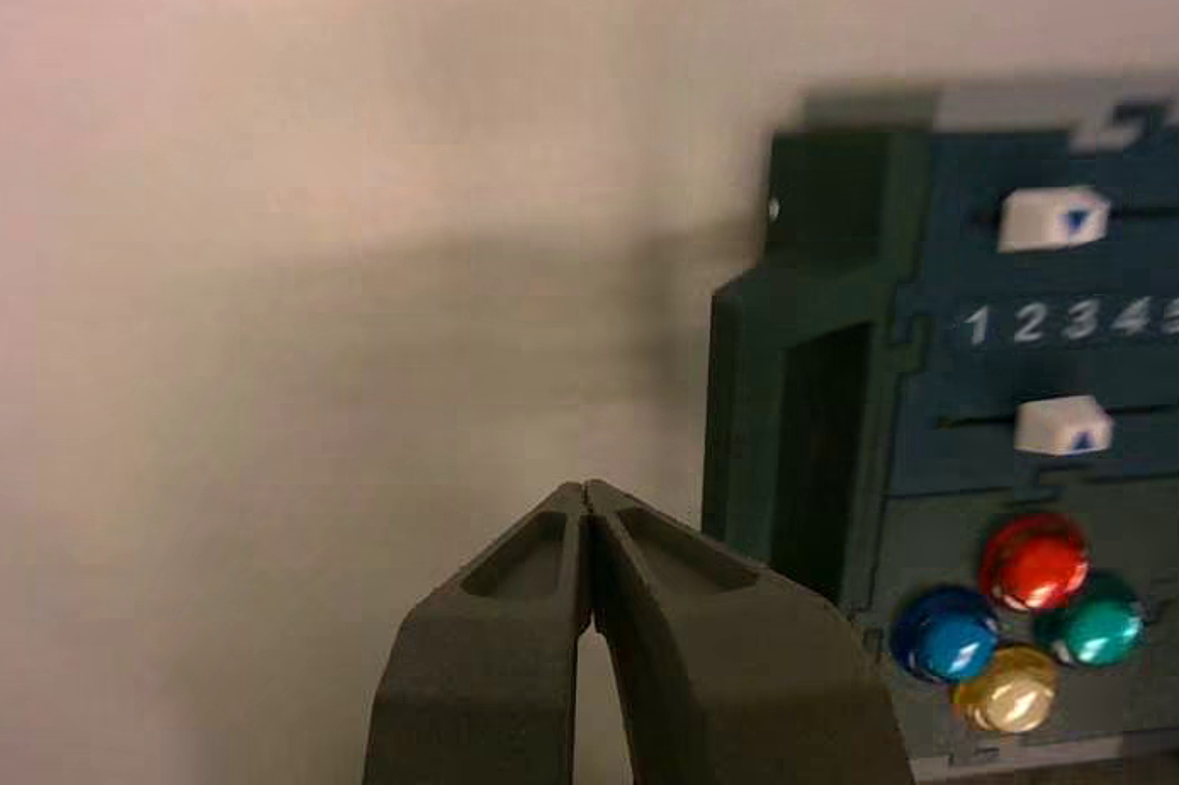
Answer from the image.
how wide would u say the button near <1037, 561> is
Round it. The button near <1037, 561>: about 3 cm.
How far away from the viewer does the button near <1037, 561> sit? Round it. 22 cm or so.
